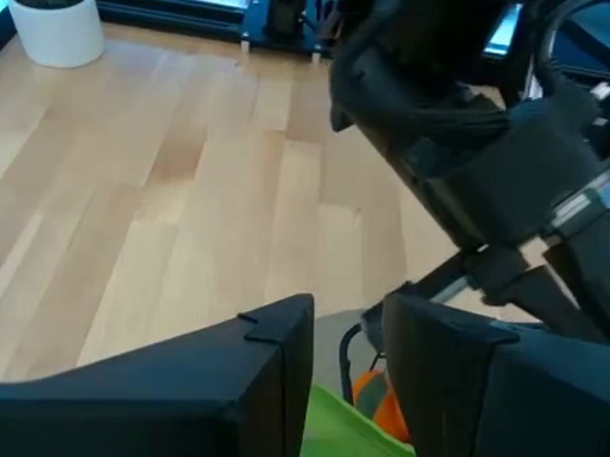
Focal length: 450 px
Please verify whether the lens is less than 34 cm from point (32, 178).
Nope.

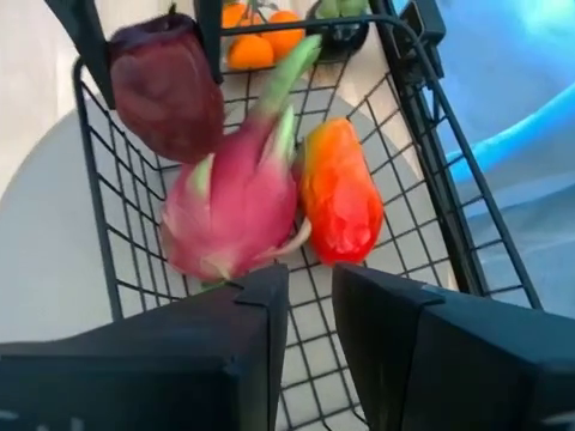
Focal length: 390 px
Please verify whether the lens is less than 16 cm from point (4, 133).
Nope.

